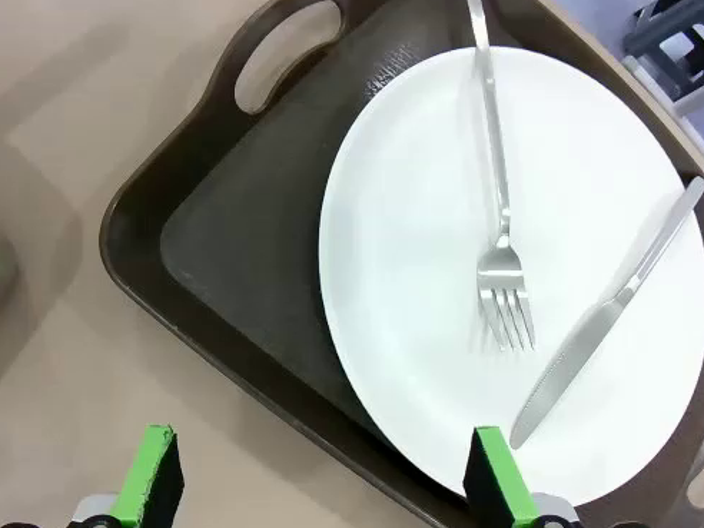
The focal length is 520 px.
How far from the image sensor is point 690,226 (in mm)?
291

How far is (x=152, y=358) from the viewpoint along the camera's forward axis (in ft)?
0.75

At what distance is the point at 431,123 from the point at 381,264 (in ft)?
0.26

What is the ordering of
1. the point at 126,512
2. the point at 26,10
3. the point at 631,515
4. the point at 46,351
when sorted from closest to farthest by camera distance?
the point at 126,512, the point at 46,351, the point at 26,10, the point at 631,515

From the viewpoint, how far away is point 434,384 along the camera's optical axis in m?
0.24

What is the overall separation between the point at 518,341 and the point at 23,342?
0.817 feet

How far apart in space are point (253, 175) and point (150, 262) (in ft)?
0.21

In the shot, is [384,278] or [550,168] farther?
[550,168]

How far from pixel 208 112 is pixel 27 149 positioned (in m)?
0.10

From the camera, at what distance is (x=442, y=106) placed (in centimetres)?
26.3

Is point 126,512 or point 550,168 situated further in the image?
point 550,168

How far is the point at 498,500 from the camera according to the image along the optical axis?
11.1 centimetres

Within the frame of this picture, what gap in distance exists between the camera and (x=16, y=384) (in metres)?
0.21

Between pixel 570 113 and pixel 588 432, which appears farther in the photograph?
pixel 570 113

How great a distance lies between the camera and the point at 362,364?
0.23 meters

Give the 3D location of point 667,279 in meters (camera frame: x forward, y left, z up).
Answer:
(0.284, -0.197, -0.007)

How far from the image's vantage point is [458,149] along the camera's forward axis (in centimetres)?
26.5

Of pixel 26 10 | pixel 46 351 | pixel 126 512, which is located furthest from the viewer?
pixel 26 10

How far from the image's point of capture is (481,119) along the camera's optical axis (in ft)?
0.89

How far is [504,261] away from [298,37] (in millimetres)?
168

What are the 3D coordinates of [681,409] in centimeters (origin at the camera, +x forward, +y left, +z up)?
(26.6, -20.4, -8.6)

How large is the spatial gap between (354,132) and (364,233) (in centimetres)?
4.9

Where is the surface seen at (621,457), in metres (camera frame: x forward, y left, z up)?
(0.251, -0.153, -0.106)
